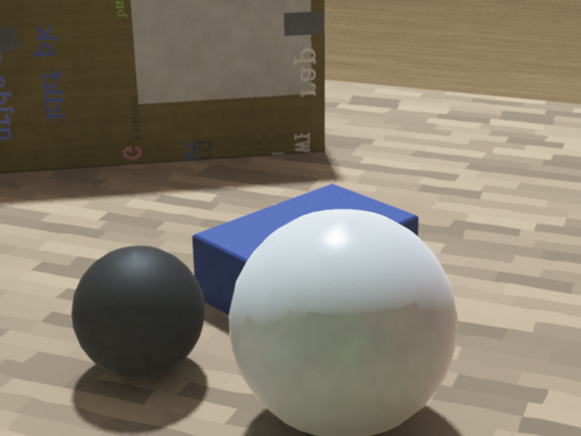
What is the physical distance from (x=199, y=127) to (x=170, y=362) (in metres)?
0.21

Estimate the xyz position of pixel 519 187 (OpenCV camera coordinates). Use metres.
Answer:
(0.106, -0.014, 0.503)

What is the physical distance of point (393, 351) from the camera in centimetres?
29.0

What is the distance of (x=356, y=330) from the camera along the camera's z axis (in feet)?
0.94

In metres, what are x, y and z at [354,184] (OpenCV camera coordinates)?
(0.030, -0.015, 0.509)

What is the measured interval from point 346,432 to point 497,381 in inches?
2.78

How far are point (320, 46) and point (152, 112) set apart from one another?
0.09 meters

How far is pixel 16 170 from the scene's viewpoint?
52.9 cm

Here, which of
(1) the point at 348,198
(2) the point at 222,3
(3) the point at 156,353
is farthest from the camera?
(2) the point at 222,3

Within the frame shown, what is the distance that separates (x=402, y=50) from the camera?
362.6 cm

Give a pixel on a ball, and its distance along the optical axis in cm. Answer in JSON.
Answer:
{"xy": [138, 312], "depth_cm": 33.3}

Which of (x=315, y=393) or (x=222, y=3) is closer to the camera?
(x=315, y=393)

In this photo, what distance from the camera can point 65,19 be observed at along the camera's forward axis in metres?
0.50

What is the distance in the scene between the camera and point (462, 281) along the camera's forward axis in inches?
16.41

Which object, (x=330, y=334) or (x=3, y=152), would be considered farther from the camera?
(x=3, y=152)

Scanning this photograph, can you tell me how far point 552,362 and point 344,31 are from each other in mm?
3582

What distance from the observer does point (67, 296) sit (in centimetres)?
41.1

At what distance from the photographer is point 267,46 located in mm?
524
